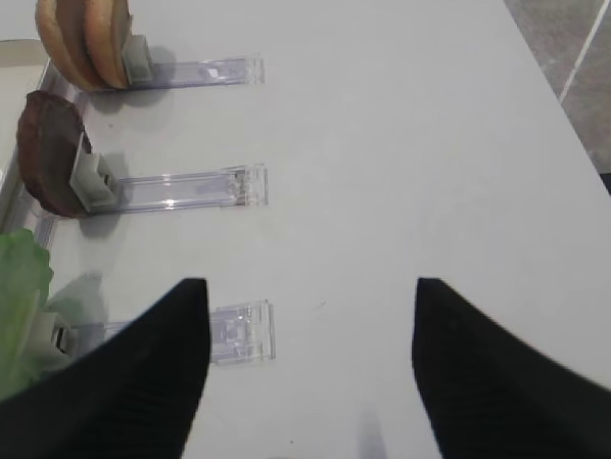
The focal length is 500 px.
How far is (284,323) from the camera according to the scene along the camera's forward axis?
343 mm

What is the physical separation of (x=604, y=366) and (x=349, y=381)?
0.530ft

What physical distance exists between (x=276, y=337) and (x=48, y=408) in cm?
27.5

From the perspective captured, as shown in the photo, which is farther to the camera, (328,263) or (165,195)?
(165,195)

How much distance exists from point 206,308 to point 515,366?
7.0 centimetres

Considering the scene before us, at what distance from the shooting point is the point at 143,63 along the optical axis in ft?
1.533

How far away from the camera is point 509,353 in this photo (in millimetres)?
84

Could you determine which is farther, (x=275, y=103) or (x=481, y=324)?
(x=275, y=103)

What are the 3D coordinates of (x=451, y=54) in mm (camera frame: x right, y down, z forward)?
(146, -175, 494)

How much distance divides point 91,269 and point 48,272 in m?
0.042

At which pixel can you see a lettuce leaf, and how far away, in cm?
(12, 306), 28.5 cm

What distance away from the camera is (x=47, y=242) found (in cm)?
38.6

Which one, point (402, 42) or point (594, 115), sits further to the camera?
point (594, 115)

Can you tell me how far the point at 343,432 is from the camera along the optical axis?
304 millimetres

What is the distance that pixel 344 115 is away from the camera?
452 millimetres

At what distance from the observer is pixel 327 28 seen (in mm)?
523

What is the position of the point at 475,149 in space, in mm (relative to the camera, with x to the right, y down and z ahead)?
(145, -68, 423)

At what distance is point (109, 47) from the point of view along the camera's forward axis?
1.350 ft
